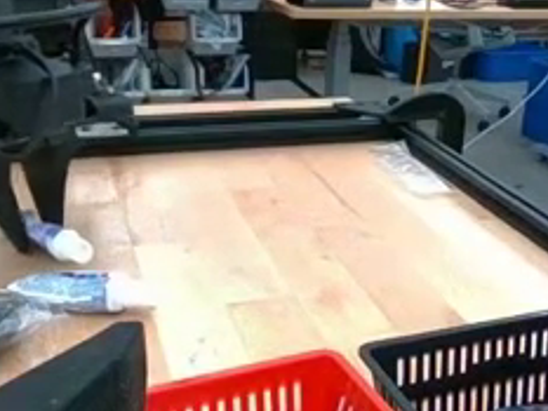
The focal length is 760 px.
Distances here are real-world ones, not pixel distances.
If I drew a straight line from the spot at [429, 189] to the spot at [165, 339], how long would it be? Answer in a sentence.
The 3D distance between the spot at [429, 189] and the spot at [165, 339] comes to 32.7 cm.
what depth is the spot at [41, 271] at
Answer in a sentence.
From the lens, the spot at [41, 271] is about 51.0 cm away.
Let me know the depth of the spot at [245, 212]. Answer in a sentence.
The spot at [245, 212] appears at a camera distance of 61.6 cm.
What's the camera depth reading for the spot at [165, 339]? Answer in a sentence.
In this image, the depth of the spot at [165, 339] is roughly 43.9 cm.
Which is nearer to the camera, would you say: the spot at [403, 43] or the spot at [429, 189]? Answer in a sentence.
Depth-wise, of the spot at [403, 43] and the spot at [429, 189], the nearer is the spot at [429, 189].
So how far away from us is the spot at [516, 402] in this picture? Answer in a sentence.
From the viewpoint of this photo, the spot at [516, 402] is 37.2 cm away.
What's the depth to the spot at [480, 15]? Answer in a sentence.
The camera is separated from the spot at [480, 15] by 239.8 cm.
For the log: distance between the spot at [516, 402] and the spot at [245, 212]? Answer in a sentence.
The spot at [516, 402] and the spot at [245, 212] are 29.8 cm apart.
